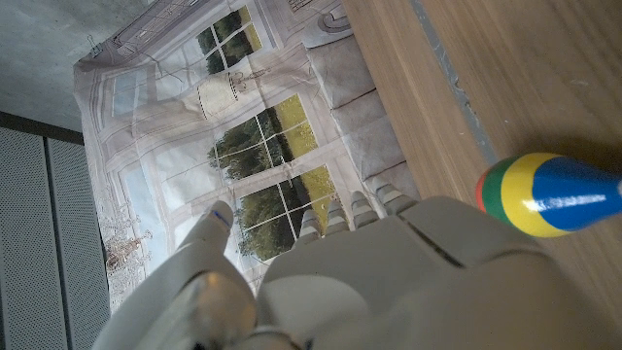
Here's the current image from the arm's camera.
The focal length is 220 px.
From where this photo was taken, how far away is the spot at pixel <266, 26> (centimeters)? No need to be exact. Approximately 63 centimeters.
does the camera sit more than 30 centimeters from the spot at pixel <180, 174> Yes.
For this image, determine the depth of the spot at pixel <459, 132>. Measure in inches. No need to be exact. Approximately 10 inches.
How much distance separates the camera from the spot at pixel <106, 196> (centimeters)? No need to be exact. Approximately 62 centimeters.
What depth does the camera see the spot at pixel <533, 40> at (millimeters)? Approximately 149 millimeters.
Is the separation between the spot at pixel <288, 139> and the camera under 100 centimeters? Yes.
